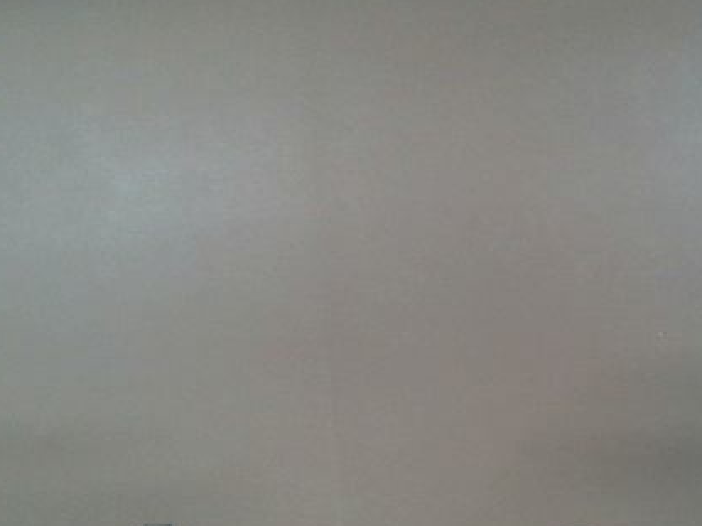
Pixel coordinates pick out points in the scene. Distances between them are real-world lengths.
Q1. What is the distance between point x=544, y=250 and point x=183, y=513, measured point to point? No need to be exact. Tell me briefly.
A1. approx 0.42 m

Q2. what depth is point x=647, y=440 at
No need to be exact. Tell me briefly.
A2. Around 0.56 m.

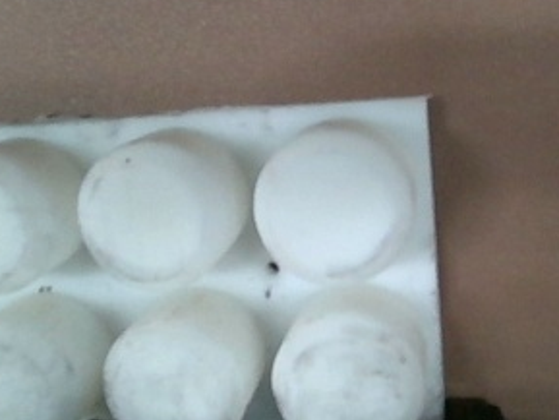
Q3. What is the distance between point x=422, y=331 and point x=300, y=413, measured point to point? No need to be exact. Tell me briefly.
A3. approx 0.03 m

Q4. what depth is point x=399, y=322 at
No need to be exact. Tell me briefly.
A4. Around 0.13 m.

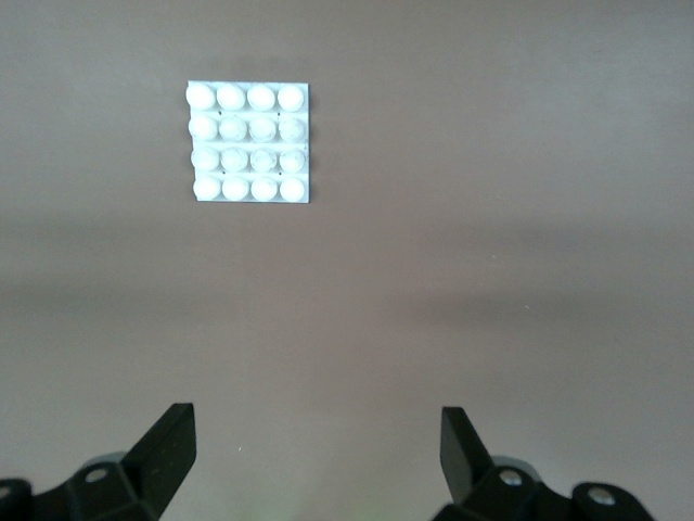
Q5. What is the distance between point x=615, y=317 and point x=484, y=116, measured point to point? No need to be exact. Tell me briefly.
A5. approx 0.30 m

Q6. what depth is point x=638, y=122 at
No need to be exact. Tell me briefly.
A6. Around 0.45 m.

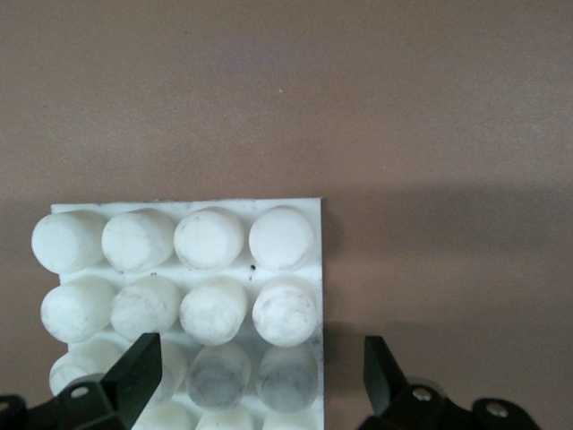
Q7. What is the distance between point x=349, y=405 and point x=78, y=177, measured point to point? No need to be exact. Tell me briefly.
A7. approx 0.17 m

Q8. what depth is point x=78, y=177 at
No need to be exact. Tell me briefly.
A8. Around 0.17 m.

